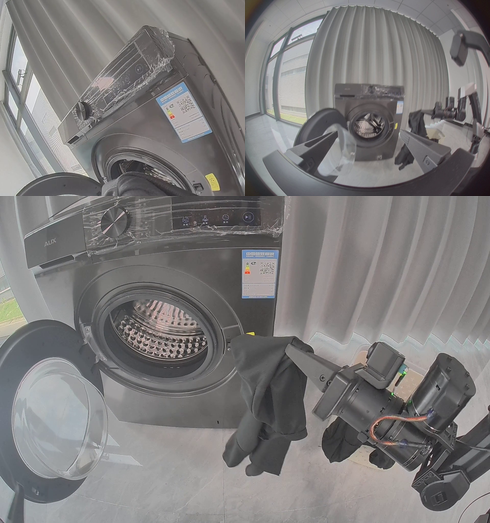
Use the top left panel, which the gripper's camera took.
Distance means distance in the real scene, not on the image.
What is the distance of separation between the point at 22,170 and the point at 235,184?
419.7cm

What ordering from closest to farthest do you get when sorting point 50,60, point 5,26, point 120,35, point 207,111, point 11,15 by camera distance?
point 207,111
point 120,35
point 50,60
point 11,15
point 5,26

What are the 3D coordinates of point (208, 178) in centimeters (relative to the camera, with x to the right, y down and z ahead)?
(19.2, 17.4, 25.3)

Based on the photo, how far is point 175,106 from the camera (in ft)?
0.855

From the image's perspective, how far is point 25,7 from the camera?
1.204 meters

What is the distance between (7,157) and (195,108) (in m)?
4.248

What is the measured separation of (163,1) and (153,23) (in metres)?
0.129

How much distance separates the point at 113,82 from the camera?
32.8 centimetres

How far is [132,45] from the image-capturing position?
28.1cm

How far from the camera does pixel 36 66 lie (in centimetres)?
127.7

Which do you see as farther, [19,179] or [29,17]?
[19,179]

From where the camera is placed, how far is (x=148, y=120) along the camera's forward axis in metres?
0.307

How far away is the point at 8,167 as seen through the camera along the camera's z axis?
269.0 cm

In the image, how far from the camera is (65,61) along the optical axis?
104.8 cm

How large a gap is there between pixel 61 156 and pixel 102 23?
2.301 m

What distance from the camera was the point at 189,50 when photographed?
415 mm

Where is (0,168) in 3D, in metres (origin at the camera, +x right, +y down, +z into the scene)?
(-3.015, 1.656, 2.550)

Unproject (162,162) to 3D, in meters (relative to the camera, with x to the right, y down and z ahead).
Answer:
(0.104, 0.165, 0.333)

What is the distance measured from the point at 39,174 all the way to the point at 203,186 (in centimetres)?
392.4

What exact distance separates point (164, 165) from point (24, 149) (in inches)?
156.25

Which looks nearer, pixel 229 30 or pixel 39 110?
pixel 229 30

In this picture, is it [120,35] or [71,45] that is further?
[71,45]

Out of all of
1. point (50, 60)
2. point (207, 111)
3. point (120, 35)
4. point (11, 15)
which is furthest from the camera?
point (11, 15)
